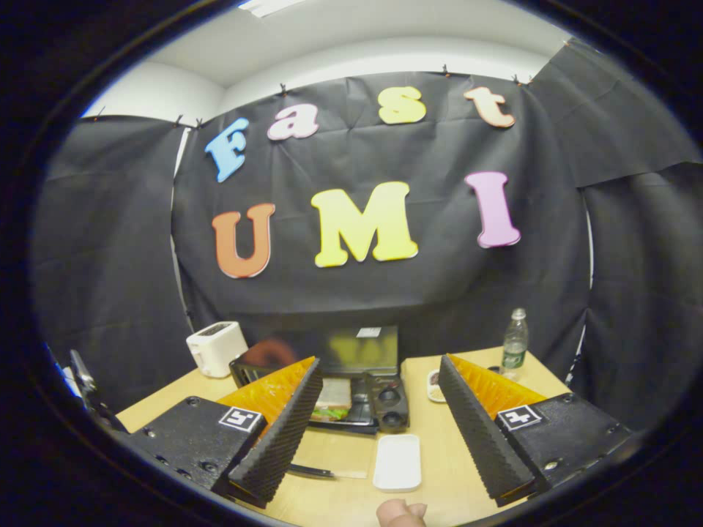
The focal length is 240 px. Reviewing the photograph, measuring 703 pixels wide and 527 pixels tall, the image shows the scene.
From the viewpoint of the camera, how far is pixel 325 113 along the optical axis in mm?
819

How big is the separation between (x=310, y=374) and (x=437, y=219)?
29.03 inches

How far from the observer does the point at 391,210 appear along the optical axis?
0.781 metres

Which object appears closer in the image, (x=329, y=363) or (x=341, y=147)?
(x=329, y=363)

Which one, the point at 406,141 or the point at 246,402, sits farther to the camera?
the point at 406,141

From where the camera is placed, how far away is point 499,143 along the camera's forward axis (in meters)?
0.681

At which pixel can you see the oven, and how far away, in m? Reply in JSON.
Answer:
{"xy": [353, 351], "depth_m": 0.435}

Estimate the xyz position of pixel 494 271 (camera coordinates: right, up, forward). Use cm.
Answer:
(48.7, -3.1, 70.5)

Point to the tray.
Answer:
[398,460]

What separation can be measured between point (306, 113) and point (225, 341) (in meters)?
1.065

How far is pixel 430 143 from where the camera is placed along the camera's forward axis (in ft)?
2.477

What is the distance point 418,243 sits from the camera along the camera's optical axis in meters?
0.765

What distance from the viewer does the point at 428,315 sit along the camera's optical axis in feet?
2.476

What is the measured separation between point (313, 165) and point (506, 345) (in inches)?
36.03

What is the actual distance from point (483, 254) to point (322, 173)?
66.4cm

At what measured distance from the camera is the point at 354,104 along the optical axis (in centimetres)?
79.9

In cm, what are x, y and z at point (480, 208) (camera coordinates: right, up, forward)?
(43.4, 21.9, 70.5)

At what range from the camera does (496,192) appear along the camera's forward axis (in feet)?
2.256

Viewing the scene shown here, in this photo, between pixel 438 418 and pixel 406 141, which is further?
pixel 406 141
